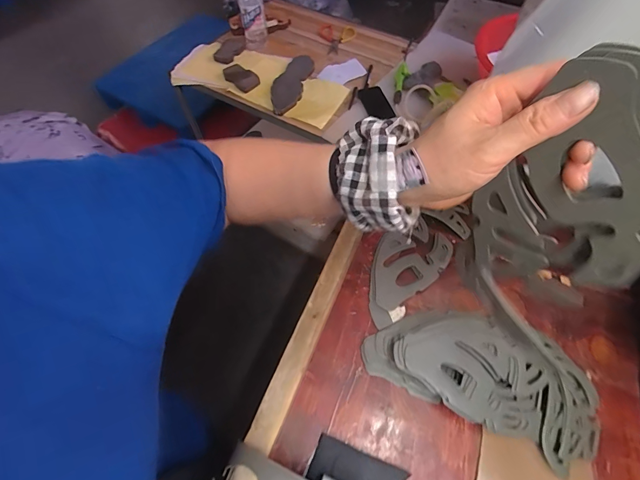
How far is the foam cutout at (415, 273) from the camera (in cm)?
52.7
